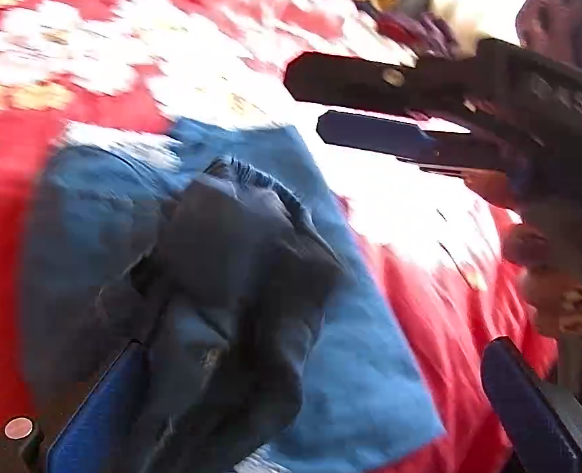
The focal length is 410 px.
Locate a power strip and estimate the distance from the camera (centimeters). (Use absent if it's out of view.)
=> absent
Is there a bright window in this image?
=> nope
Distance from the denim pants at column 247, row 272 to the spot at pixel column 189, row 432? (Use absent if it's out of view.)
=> around 5.7 cm
